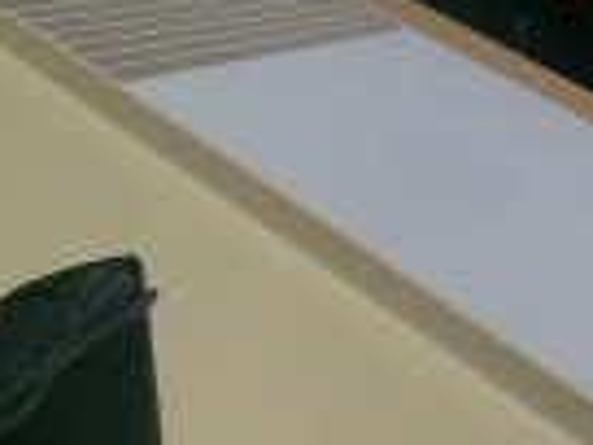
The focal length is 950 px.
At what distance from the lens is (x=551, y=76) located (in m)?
0.578

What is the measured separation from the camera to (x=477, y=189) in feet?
1.309

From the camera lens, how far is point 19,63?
15.88 inches

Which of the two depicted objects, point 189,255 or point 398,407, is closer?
point 398,407

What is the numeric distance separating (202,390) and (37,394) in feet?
0.633

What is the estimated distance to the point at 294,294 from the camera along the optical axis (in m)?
0.308

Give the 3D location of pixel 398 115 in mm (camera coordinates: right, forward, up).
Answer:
(49, 446, 50)

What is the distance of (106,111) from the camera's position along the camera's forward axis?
14.93 inches

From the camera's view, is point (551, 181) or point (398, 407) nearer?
point (398, 407)

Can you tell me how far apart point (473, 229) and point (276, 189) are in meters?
0.083

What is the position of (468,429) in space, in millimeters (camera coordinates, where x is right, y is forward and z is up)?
(49, 267, -59)

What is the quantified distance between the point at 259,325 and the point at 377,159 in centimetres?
13.6

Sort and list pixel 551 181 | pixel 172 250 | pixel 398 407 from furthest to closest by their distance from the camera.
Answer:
pixel 551 181, pixel 172 250, pixel 398 407

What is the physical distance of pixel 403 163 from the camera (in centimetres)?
40.6

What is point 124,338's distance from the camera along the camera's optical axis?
86 millimetres

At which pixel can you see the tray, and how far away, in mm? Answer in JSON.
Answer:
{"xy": [285, 434], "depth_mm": 254}

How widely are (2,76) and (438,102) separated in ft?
0.643

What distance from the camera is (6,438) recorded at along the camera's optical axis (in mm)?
70
